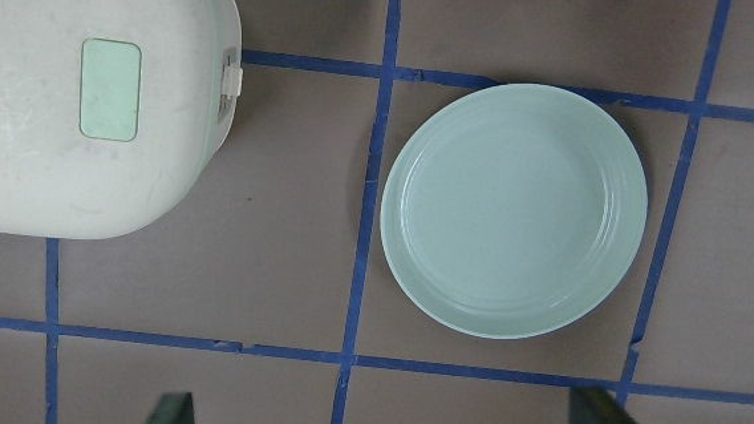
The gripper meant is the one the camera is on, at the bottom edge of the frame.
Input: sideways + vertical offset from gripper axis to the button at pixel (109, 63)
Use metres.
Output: Left by 0.111 meters, up by 0.099 meters.
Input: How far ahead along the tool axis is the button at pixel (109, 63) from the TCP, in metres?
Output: 0.121 meters.
